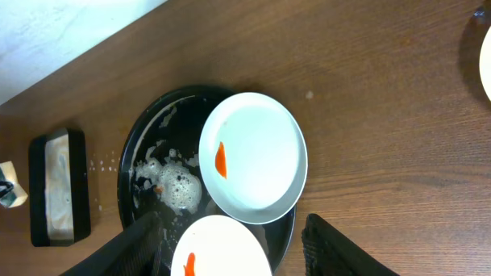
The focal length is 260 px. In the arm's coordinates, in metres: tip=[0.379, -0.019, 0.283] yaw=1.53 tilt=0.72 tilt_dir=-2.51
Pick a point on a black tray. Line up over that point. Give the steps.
Black tray: at (197, 98)
Going straight down, the gripper lands at: (336, 178)
Error right in the picture: about -0.221 m
Error up in the picture: about 0.130 m
Picture right, in the arm's axes = (cos(yaw), sin(yaw)) = (cos(1.53), sin(1.53)) = (0.041, 0.999)
Picture up, in the arm's axes = (-sin(yaw), cos(yaw)) = (-0.999, 0.041)
Move = error right * picture right + error up * picture up = -0.221 * (0.041, 0.999) + 0.130 * (-0.999, 0.041) = (-0.139, -0.215) m
New position = tip + move = (0.379, -0.019) + (-0.139, -0.215) = (0.240, -0.234) m
Distance to move = sqrt((-0.139)^2 + (-0.215)^2) = 0.256 m
Lined up already (within 0.02 m)? 0.256 >= 0.02, so no
